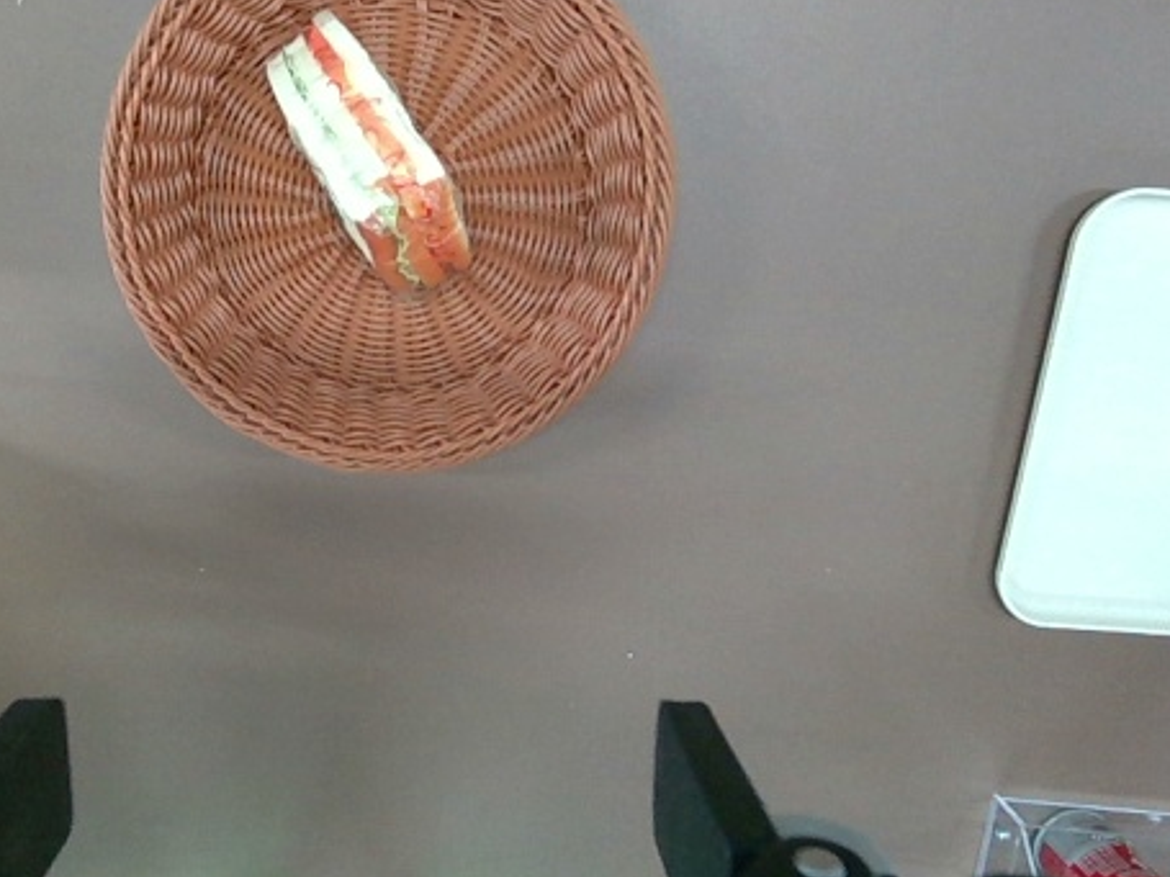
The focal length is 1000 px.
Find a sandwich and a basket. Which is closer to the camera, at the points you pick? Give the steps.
Sandwich: pixel (369, 150), depth ≈ 45.4 cm
Basket: pixel (230, 320), depth ≈ 56.9 cm
Depths: 45.4 < 56.9
Answer: sandwich
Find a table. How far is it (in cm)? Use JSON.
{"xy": [824, 21], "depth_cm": 53.5}
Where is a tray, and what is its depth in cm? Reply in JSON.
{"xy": [1150, 410], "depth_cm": 58.0}
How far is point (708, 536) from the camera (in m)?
0.608
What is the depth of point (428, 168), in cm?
44.7
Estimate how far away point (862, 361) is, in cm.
58.0
